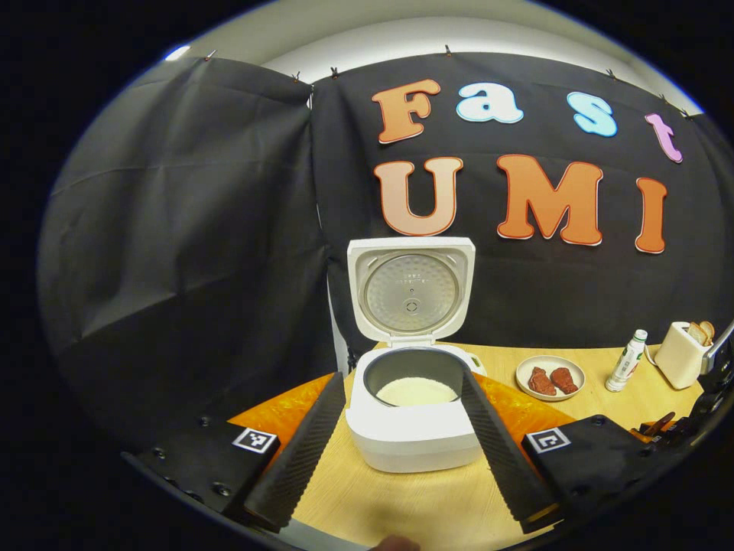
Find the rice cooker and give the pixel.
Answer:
(412,414)

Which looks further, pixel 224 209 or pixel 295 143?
pixel 295 143

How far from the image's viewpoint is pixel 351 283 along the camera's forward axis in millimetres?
476

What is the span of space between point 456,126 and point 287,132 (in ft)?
2.180

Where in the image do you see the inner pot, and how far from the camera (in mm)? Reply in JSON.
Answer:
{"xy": [412, 369], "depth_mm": 520}

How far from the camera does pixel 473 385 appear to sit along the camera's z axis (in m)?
0.118

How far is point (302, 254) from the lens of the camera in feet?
3.189

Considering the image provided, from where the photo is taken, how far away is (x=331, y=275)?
3.630 feet

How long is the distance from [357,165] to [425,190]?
33.2cm

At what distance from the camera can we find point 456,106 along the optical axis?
626 mm

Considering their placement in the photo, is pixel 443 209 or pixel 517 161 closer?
pixel 517 161

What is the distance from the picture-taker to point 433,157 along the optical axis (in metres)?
0.730

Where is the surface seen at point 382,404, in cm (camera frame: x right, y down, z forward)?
(2.0, 24.6, 36.0)

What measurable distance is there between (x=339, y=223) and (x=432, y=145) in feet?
1.714

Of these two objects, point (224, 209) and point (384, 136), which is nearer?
point (224, 209)

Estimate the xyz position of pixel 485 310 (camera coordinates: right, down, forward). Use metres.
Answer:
(0.391, 0.133, 0.734)

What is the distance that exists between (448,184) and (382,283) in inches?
19.55

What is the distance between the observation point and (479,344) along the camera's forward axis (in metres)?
0.767

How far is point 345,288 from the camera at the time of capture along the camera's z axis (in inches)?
43.32
